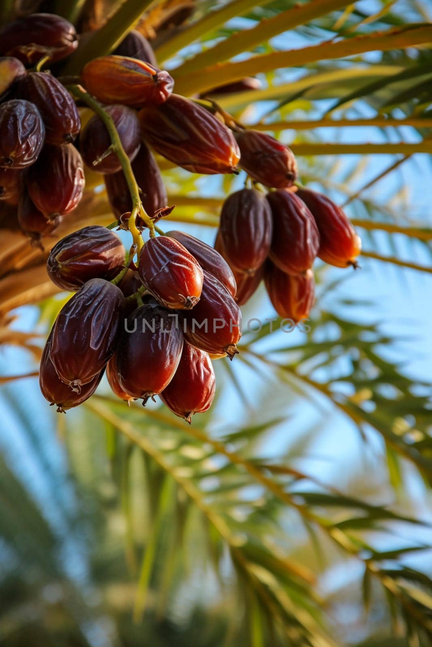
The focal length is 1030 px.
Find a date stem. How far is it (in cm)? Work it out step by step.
Pixel: (123, 163)
Edges: (80, 85), (150, 237)
Size in pixels = √((150 - 80)² + (237 - 85)²) = 167 px
True size ≈ 6.4 cm
Depth = focal length · true size / size in pixels = 1030 · 6.4 / 167 = 39.5 cm
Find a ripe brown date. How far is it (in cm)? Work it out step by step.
Pixel: (87, 332)
Edges: (67, 383), (106, 281)
Size in pixels = √((106 - 67)² + (383 - 281)²) = 109 px
True size ≈ 3.7 cm
Depth = focal length · true size / size in pixels = 1030 · 3.7 / 109 = 35.0 cm
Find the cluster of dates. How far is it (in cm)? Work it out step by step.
Pixel: (139, 321)
Edges: (51, 330), (239, 311)
Size in pixels = √((239 - 51)² + (330 - 311)²) = 189 px
True size ≈ 6.6 cm
Depth = focal length · true size / size in pixels = 1030 · 6.6 / 189 = 36.0 cm
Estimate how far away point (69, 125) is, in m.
0.41
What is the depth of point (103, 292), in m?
0.36
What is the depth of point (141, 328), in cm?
35.2
